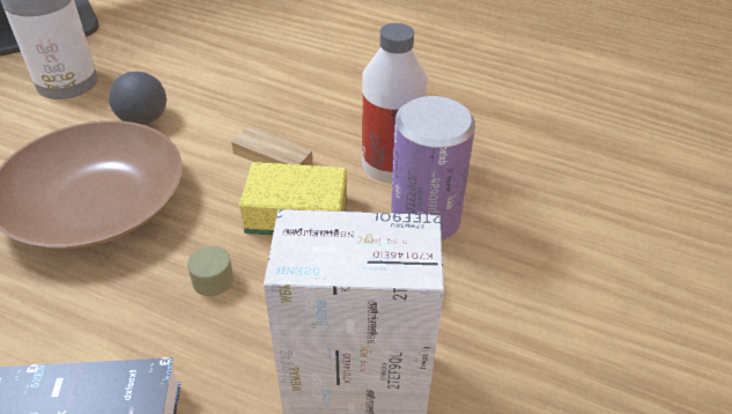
**Question:** I want to know how far the box at x=354, y=313 is from the camera. Use mm. Number only.
**Answer:** 400

**Question:** farther from camera: the spot at pixel x=259, y=17 or the can at x=433, y=160?
**Answer:** spot at pixel x=259, y=17

**Question:** Estimate depth: the spot at pixel x=453, y=160. Use mm. Number only.
**Answer:** 541

**Question:** The spot at pixel x=730, y=183 — depth (mm)? Number only.
**Answer:** 673

**Question:** does the spot at pixel x=78, y=213 sit further than 400 mm away from the lens
Reply YES or NO.
**Answer:** YES

**Question:** Determine whether the spot at pixel x=248, y=150 is positioned at a distance of less than 300 mm from the camera. Reply YES or NO.
**Answer:** NO

